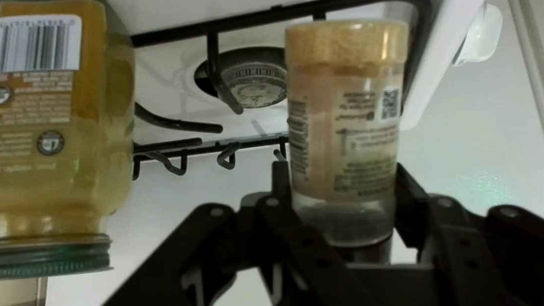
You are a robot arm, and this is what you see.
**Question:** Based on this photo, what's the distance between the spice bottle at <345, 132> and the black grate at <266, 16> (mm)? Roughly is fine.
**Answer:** 86

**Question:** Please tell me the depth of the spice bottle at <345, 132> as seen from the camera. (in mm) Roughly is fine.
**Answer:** 122

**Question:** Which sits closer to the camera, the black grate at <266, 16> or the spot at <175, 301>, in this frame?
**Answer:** spot at <175, 301>

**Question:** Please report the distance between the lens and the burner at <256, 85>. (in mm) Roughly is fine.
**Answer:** 279

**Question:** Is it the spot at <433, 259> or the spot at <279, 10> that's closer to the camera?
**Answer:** spot at <433, 259>

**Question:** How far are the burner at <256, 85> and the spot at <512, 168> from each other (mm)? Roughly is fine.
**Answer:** 294

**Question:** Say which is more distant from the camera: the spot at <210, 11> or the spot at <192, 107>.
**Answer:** spot at <192, 107>

